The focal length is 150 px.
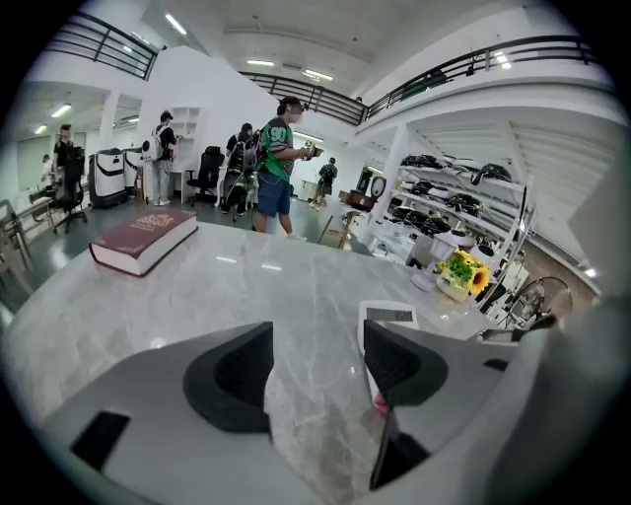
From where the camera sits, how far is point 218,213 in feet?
7.189

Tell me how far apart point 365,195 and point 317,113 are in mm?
3748

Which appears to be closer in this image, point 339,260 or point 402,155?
point 339,260

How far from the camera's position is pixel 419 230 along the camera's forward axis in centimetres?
172.1

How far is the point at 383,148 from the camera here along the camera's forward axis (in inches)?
161.36

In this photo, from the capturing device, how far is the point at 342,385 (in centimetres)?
13.7

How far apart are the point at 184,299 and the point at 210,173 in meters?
3.271

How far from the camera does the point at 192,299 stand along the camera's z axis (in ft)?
0.556

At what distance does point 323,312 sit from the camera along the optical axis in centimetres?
23.4

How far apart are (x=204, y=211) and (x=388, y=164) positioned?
325.9 cm

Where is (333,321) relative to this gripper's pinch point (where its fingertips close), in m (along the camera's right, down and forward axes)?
(0.015, 0.059, 0.113)

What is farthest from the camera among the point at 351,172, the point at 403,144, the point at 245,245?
the point at 351,172

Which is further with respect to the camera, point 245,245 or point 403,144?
point 403,144

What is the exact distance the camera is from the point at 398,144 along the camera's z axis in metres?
1.995

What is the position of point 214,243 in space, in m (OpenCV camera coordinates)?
(-0.241, -0.018, 0.300)

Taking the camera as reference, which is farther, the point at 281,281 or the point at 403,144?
the point at 403,144

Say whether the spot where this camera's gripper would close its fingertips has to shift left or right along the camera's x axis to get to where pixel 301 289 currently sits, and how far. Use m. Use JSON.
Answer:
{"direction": "left", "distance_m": 0.041}

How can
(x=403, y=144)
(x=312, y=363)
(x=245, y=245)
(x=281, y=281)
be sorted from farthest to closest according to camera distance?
1. (x=403, y=144)
2. (x=245, y=245)
3. (x=281, y=281)
4. (x=312, y=363)

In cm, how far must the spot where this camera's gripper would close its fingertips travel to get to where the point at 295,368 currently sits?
9.6

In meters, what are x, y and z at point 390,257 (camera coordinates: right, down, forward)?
(1.464, 0.146, 2.850)

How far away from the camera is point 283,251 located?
36.7cm

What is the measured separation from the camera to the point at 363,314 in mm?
204

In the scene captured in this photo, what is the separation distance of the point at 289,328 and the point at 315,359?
0.054 meters

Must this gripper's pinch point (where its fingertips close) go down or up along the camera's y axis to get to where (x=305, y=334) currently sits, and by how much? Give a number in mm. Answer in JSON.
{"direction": "down", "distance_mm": 63}

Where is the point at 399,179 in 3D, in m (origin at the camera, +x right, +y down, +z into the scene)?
(1.370, -1.222, 2.198)

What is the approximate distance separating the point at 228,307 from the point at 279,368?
0.109 metres

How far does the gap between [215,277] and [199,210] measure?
271.8 centimetres
